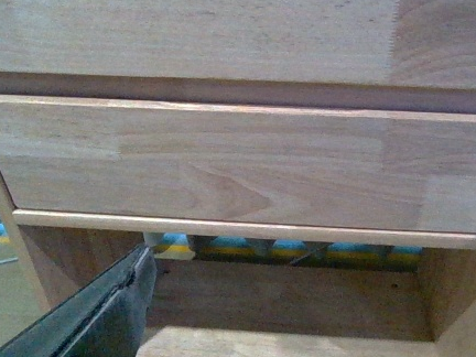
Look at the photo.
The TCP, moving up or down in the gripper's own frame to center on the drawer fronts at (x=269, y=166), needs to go 138 mm down.
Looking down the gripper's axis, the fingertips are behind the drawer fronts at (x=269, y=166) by 290 mm.
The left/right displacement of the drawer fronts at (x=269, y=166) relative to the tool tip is 27 mm to the left.
